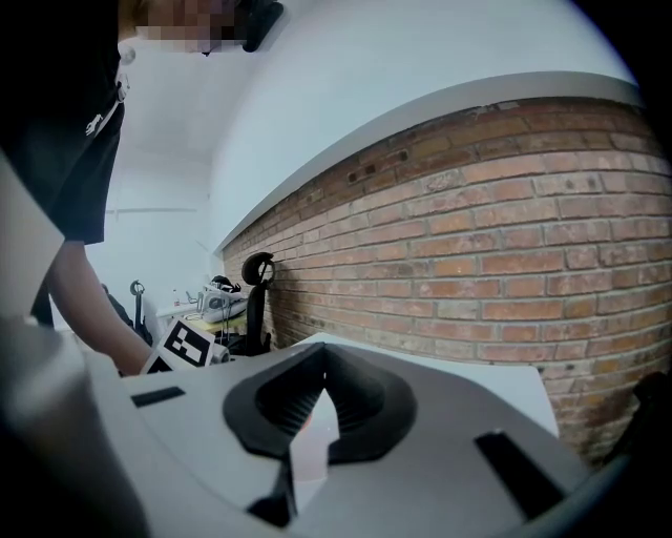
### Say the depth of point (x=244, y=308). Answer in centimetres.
104.9 cm

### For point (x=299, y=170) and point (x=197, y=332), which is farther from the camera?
point (x=299, y=170)

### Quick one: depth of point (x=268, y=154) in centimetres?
63.5 cm

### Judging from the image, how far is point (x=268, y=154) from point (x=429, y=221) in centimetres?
75.6 cm

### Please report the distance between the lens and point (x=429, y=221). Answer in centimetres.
38.0 cm

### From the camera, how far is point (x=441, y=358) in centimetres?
37.6 cm

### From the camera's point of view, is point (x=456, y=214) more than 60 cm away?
no

